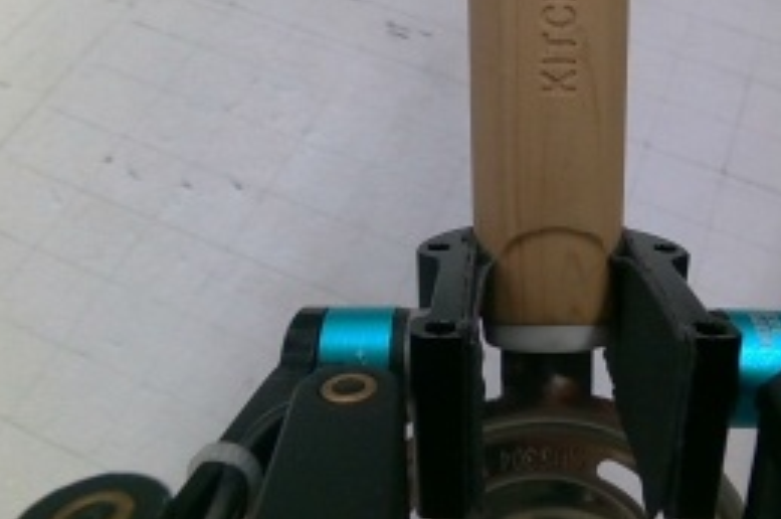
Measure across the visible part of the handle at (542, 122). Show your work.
True span ≈ 2.3 cm
Edge pixels: (471, 122), (625, 122)
Span in the image = 625 − 471 = 154 px
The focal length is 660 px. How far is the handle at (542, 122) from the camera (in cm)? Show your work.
Distance = focal length × true span / span in the image = 660 × 2.3 / 154 = 9.9 cm
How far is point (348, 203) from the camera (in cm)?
18.5
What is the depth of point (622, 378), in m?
0.098
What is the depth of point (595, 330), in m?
0.104
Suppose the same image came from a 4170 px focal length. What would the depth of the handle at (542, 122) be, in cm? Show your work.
Distance = focal length × true span / span in the image = 4170 × 2.3 / 154 = 62.3 cm
